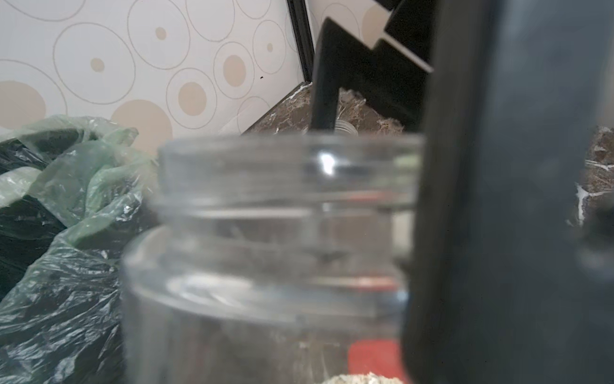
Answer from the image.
Operator: Verify: the surface at [192, 73] has smaller depth from the camera than the surface at [38, 10]. Reply YES or NO.
Robot: NO
Operator: Find the distance between the surface at [141, 51] and the surface at [192, 73]. Give it in centimeters.
Robot: About 9.1 centimeters.
Operator: Of the surface at [184, 94] and the surface at [25, 182], which lies nearer to the camera?
Robot: Looks like the surface at [25, 182].
Operator: Compute the depth of the surface at [182, 108] in camera coordinates. Give it in centimeters.
Robot: Roughly 63.4 centimeters.
